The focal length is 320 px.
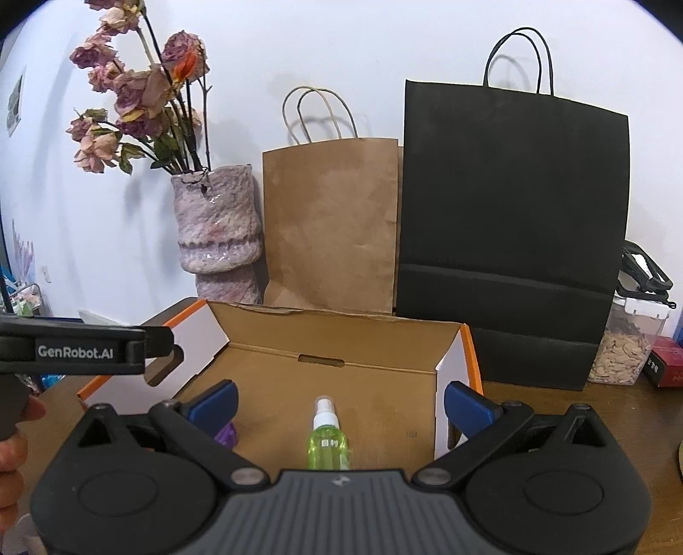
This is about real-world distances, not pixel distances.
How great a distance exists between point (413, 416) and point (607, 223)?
284mm

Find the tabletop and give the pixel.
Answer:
[555,410]

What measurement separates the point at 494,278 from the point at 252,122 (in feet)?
1.385

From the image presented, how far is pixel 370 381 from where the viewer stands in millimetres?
347

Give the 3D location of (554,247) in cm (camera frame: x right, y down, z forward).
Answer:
(21.4, -6.2, 26.5)

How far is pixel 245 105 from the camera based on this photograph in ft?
1.378

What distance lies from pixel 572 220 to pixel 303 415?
33.5 cm

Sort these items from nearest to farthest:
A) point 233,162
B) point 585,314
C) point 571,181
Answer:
point 571,181 < point 585,314 < point 233,162

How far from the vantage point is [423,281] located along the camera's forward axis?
0.330 meters

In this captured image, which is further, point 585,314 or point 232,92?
point 232,92

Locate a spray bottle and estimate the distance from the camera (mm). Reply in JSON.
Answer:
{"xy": [327, 440], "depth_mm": 235}

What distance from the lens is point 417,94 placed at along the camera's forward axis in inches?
10.28

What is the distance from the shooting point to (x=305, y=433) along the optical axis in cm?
27.9

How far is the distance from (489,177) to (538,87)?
7.46 inches

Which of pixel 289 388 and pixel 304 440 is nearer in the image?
pixel 304 440

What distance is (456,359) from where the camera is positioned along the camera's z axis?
0.986 feet

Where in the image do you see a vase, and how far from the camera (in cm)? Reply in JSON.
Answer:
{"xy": [217, 230], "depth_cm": 39.8}

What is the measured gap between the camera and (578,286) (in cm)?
26.5

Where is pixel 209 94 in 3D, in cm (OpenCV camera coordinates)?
(-23.4, -37.6, 42.7)

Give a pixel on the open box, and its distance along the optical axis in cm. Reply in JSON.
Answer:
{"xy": [324, 337], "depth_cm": 37.2}

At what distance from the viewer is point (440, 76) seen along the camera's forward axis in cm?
31.7
